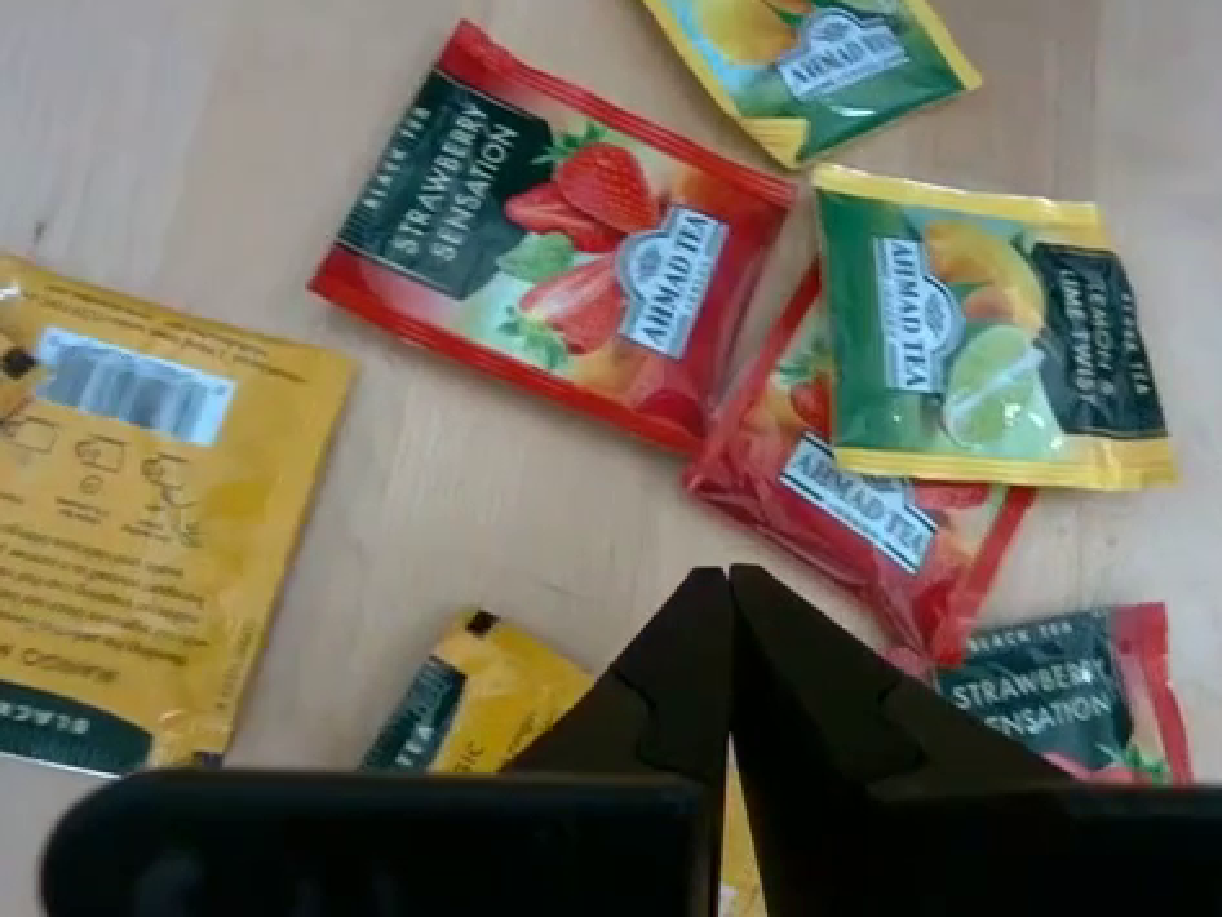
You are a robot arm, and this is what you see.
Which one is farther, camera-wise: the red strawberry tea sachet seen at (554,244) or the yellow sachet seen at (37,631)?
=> The red strawberry tea sachet
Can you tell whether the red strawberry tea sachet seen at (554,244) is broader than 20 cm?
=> No
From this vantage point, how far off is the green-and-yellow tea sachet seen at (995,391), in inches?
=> 6.5 in
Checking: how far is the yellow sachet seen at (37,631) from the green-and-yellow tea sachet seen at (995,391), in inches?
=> 6.8 in
